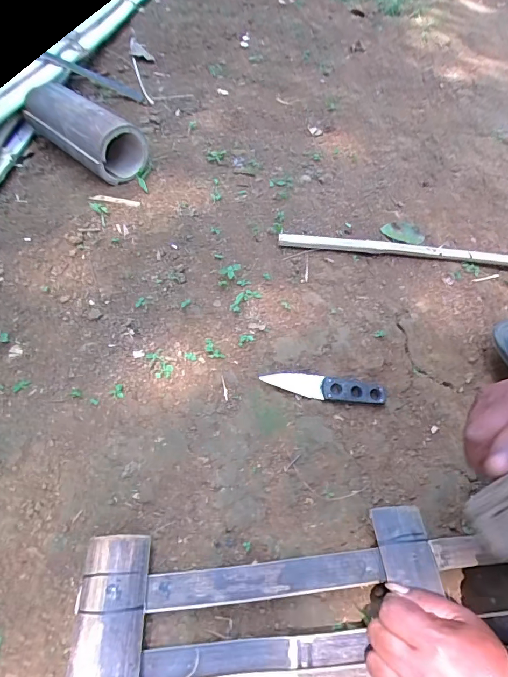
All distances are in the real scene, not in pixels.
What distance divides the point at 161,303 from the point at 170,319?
0.034 m

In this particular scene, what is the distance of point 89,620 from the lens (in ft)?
1.044

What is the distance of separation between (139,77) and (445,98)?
0.898 meters

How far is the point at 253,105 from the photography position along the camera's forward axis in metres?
0.975

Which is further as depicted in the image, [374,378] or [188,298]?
[188,298]

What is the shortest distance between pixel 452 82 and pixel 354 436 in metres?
1.335

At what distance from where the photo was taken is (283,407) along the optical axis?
468mm

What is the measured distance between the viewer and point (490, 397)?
34.1cm

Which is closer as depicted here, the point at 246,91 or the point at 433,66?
the point at 246,91

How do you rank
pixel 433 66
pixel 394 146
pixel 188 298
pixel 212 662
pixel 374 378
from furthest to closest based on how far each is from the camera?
pixel 433 66
pixel 394 146
pixel 188 298
pixel 374 378
pixel 212 662

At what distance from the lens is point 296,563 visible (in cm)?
36.8

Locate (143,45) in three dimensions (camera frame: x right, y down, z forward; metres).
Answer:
(-0.328, -0.869, 1.161)

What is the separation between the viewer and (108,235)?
63.8 centimetres

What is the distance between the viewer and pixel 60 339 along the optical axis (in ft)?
1.738

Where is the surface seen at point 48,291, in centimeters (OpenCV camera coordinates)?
(-29.9, -6.8, 56.9)

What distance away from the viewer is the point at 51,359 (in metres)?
0.509

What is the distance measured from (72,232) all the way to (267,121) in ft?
1.889

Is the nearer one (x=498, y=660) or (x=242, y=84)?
(x=498, y=660)

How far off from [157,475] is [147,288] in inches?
11.35

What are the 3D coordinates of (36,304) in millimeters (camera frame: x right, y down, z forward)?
(-307, -48, 554)

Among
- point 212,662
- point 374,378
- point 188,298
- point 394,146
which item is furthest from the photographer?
point 394,146

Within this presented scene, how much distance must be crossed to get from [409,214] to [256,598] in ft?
2.217

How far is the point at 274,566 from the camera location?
0.365 m
